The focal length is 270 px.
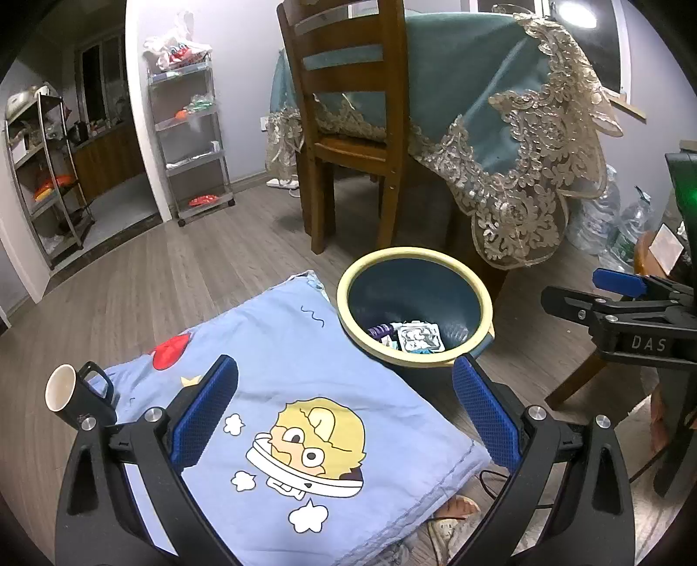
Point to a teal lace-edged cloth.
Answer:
(500,130)

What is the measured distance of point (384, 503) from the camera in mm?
219

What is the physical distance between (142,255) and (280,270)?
792 mm

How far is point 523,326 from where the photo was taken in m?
0.678

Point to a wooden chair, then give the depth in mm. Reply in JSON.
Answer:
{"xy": [348, 130], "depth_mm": 642}

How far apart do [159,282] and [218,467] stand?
893 millimetres

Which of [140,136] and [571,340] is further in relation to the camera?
[140,136]

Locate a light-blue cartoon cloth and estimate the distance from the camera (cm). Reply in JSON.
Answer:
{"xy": [270, 348], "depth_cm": 38.6}

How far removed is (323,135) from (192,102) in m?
0.819

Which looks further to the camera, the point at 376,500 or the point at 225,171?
the point at 225,171

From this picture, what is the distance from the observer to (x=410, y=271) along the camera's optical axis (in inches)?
21.12

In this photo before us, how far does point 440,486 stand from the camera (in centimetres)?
22.7

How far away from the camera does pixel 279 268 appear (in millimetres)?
916

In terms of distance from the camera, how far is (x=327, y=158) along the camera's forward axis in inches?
27.55

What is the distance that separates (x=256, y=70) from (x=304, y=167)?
37.07 inches

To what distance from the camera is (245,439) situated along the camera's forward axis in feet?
0.925

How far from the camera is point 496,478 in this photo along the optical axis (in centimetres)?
38.2

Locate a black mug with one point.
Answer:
[73, 394]

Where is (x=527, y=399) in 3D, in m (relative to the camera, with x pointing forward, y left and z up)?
(0.510, -0.454, -0.286)

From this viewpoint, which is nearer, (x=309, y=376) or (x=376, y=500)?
(x=376, y=500)

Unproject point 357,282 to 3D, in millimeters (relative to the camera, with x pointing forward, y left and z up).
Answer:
(483, -22, 4)
